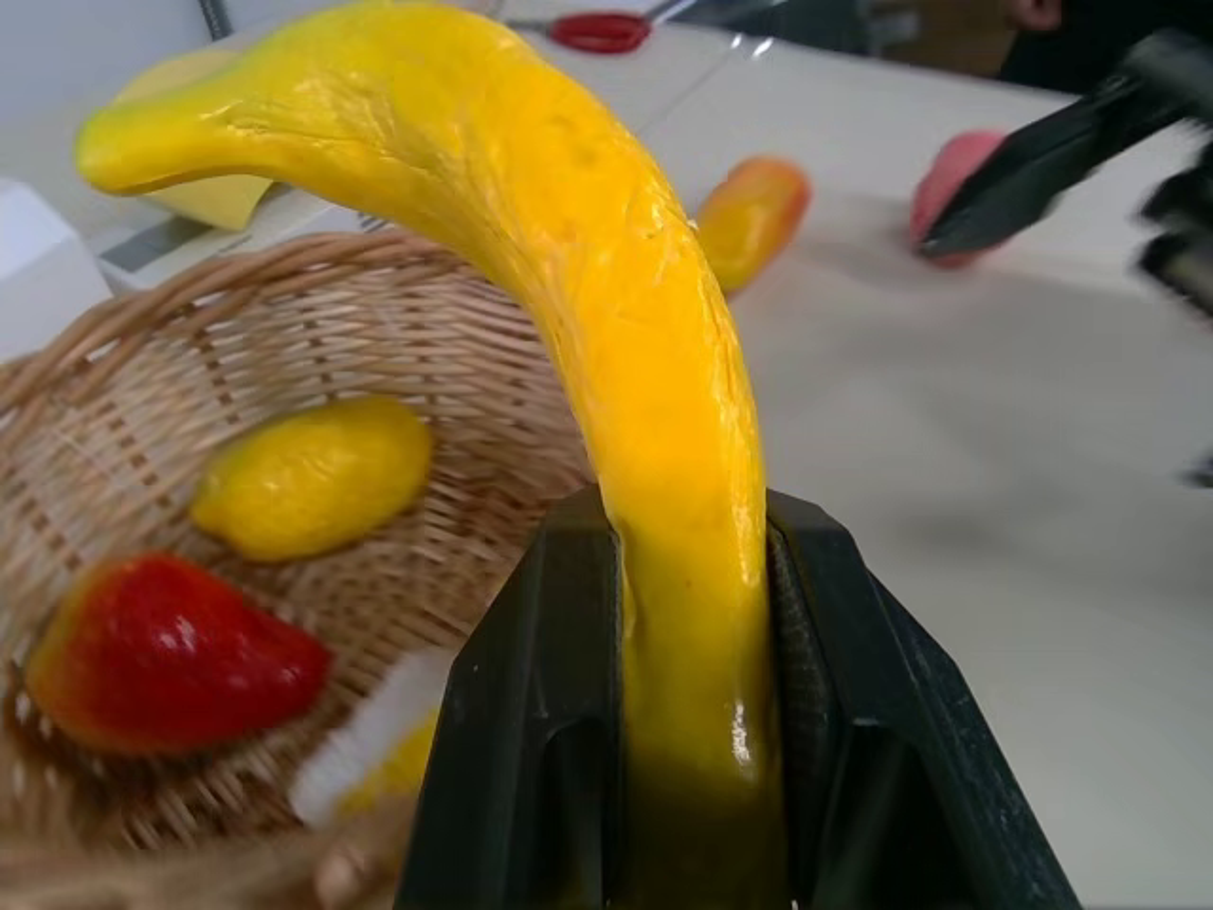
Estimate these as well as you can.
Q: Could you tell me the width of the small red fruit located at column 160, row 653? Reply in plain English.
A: 6.4 cm, roughly.
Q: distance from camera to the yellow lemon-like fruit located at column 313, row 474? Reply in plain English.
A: It's roughly 24.2 cm from the lens.
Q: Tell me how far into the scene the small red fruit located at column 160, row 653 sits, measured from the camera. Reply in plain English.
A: Roughly 19.6 cm.
